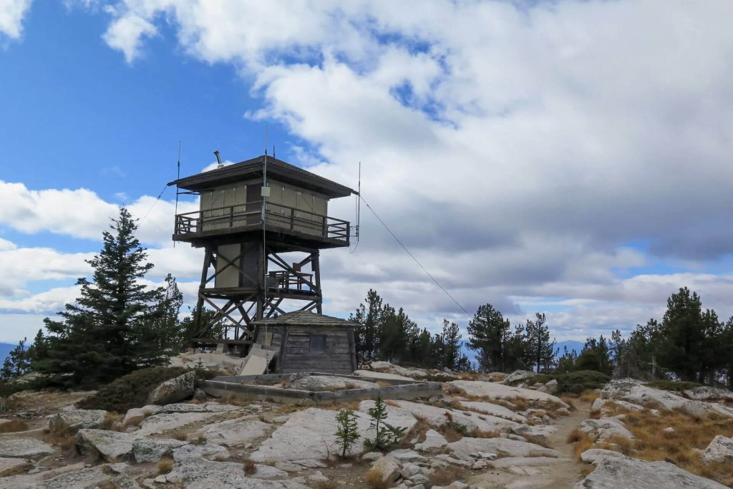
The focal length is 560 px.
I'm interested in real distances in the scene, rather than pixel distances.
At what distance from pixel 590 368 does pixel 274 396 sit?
3183cm

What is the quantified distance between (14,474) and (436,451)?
8.35 m

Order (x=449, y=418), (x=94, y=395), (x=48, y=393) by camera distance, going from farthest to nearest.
1. (x=48, y=393)
2. (x=94, y=395)
3. (x=449, y=418)

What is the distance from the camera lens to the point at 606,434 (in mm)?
15156

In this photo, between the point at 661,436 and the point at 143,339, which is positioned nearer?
the point at 661,436

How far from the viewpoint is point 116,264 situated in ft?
80.2

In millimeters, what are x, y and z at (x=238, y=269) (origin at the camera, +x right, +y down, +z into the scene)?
(-7078, 1388, 31000)

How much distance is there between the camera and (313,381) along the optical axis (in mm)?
17641

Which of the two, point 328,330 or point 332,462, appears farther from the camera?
point 328,330

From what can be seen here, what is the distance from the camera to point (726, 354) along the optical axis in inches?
1505

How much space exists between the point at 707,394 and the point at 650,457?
19034 millimetres

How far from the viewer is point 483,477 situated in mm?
10500

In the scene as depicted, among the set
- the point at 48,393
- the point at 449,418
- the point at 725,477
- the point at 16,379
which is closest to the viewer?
the point at 725,477

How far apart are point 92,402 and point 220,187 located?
16937 mm

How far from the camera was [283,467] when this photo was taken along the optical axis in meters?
10.4

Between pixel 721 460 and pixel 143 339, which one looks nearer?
pixel 721 460

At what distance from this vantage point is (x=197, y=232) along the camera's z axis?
3150 cm

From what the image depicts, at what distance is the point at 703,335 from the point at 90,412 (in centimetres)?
3915

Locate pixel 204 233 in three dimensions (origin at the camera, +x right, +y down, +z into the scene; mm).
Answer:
(-8990, -635, 31031)

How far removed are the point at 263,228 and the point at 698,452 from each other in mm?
20772

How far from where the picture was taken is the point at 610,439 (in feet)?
46.7

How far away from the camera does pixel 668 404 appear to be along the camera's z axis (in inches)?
899

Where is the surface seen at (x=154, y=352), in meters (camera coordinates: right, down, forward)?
(-9.15, 4.68, 24.22)
